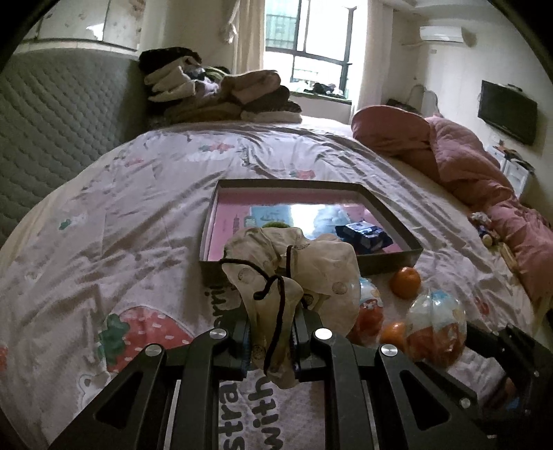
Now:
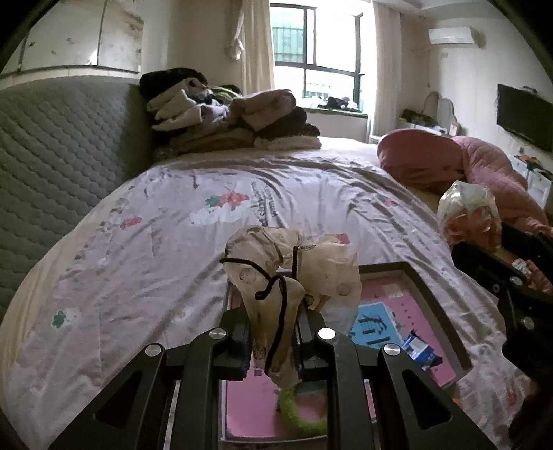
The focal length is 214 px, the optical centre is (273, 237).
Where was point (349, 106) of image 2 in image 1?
[334, 92]
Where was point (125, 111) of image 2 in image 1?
[126, 82]
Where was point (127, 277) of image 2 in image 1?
[131, 191]
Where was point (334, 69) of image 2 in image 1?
[323, 57]
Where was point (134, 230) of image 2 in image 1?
[137, 166]
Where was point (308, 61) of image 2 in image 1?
[298, 48]
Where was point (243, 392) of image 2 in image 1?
[222, 246]
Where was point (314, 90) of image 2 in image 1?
[301, 76]
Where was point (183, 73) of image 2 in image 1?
[180, 52]
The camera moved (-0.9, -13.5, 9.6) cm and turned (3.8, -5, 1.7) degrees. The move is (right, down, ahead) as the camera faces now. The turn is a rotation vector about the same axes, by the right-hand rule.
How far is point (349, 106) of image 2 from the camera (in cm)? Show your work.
Match in image 1: (334, 92)
Lens distortion: too large to triangulate
Depth by eye ≈ 251.7 cm
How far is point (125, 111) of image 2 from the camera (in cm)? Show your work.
Match in image 1: (126, 82)
Lens distortion: too large to triangulate
Depth by eye ≈ 75.5 cm
